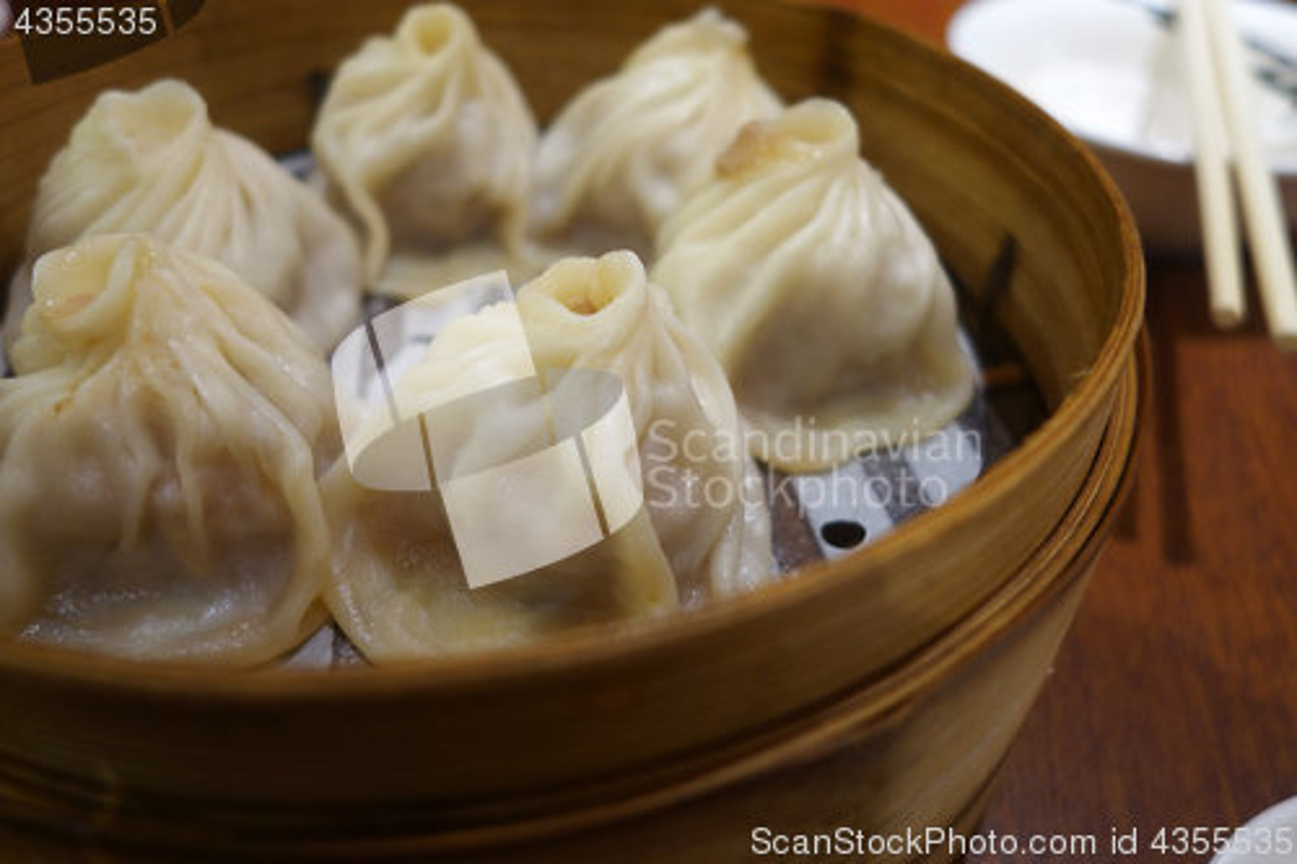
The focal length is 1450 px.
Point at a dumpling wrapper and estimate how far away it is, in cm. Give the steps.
Location: (608, 574)
Edges: (338, 621), (717, 372)
Apparent size = √((717 − 338)² + (621 − 372)²) = 453 px
True size ≈ 5.5 cm
Depth = focal length × true size ÷ apparent size = 1450 × 5.5 ÷ 453 = 17.6 cm
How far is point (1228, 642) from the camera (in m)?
0.203
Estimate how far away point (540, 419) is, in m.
0.170
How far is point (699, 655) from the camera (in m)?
0.129
